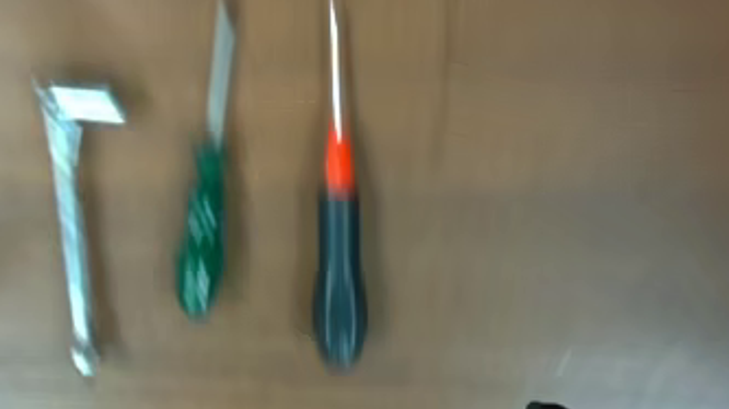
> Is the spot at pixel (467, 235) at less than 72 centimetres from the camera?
yes
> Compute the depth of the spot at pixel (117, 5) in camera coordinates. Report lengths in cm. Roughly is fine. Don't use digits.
twenty-seven centimetres
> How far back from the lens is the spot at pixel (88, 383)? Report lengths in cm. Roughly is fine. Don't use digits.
thirty-one centimetres
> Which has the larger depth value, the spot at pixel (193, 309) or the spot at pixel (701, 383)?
the spot at pixel (701, 383)
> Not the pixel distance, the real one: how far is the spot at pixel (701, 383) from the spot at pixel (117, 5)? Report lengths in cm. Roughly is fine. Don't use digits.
twenty-nine centimetres
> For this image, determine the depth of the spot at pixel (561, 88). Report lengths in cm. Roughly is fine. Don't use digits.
thirty centimetres
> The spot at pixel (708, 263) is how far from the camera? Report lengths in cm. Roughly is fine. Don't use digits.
thirty-two centimetres
